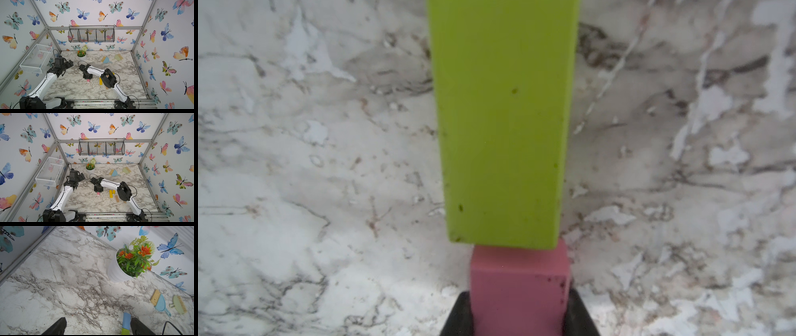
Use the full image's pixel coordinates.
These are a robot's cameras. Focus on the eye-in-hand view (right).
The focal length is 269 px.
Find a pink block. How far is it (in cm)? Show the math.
Pixel: (517, 287)
Endpoints: (472, 317), (564, 317)
Size in pixels = 564 - 472 = 92 px
Physical size ≈ 2.8 cm
Distance = focal length * physical size / size in pixels = 269 * 2.8 / 92 = 8.2 cm
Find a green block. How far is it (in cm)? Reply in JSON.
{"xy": [501, 104], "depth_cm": 5.9}
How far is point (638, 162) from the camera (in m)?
0.076
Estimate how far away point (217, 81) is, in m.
0.078
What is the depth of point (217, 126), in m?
0.084
